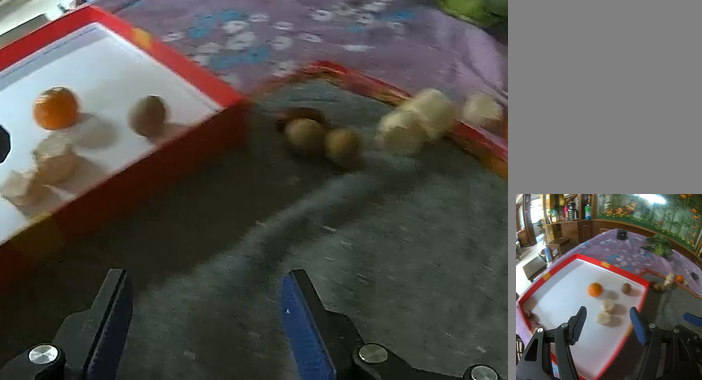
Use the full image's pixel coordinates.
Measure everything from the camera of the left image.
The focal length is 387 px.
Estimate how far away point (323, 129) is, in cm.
20.7
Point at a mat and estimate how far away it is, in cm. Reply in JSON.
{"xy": [323, 238], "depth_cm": 18.4}
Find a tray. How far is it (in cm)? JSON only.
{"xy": [47, 238], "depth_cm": 18.7}
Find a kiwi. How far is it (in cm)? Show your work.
Pixel: (148, 115)
Opposite edges: (136, 132), (165, 103)
Size in the image = √((165 − 136)² + (132 − 103)²) = 41 px
Physical size ≈ 2.5 cm
Distance from the camera = focal length × physical size / size in the image = 387 × 2.5 / 41 = 23.6 cm
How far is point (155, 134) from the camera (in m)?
0.238
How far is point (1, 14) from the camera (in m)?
2.628
